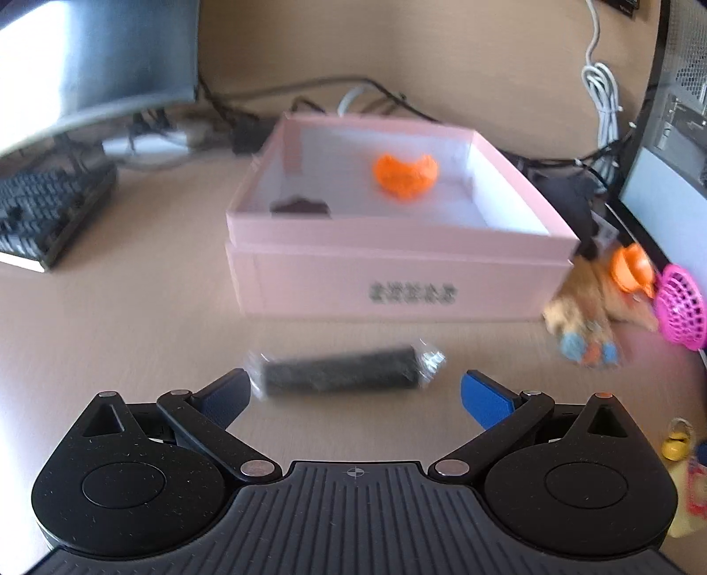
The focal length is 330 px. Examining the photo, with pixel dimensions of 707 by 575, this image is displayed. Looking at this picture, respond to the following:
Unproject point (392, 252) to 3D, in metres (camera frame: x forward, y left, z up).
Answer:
(0.162, -0.019, 0.020)

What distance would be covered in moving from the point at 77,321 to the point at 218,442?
7.82 inches

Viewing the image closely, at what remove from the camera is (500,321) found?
20.3 centimetres

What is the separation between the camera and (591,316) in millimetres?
190

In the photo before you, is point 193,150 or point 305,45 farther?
point 193,150

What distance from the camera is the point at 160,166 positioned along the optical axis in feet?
1.15

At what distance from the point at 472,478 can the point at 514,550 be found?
0.86 inches

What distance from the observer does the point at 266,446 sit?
0.14 m

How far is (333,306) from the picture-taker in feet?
0.62

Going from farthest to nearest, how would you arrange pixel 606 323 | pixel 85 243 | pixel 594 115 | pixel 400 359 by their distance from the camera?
pixel 594 115
pixel 85 243
pixel 606 323
pixel 400 359

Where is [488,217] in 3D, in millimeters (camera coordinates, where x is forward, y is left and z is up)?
(282, -123, 69)

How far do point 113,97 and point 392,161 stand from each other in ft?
1.12

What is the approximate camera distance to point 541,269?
0.565ft

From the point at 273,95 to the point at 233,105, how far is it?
63 mm

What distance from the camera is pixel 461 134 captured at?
0.976ft

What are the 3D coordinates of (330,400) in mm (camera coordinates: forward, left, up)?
(159, 12, -54)

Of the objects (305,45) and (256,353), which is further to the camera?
(305,45)

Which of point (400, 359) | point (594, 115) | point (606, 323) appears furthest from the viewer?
point (594, 115)

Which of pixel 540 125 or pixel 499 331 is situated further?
pixel 540 125

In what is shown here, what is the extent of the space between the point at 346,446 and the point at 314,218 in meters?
0.11

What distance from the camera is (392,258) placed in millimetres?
165

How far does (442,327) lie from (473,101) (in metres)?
0.32

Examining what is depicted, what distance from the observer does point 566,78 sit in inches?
11.65
